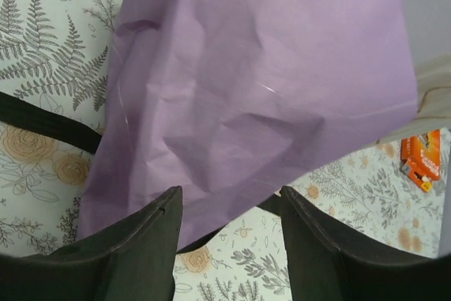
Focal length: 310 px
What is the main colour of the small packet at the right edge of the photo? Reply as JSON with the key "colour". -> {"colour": "orange"}
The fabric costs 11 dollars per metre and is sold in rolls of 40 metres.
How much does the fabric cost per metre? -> 11 dollars
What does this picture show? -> A creased purple sheet of thin material lies over a dark strip on a surface with a floral and leaf pattern, with the tips of a gripper's fingers in the foreground.
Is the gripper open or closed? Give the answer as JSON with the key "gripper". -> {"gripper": "open"}
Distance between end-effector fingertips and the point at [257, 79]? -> 2.7 inches.
